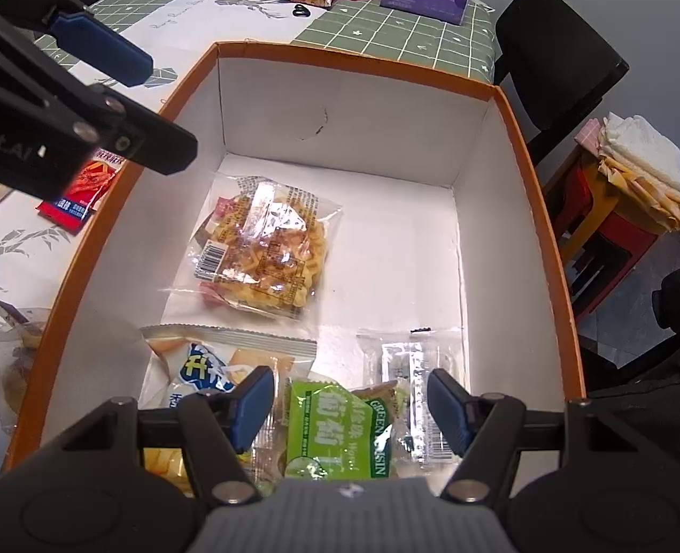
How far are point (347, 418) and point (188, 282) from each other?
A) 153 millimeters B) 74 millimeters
A
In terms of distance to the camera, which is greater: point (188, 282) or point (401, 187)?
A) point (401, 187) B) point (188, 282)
A
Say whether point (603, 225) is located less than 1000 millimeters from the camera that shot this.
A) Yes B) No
A
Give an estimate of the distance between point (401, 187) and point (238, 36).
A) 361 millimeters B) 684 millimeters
A
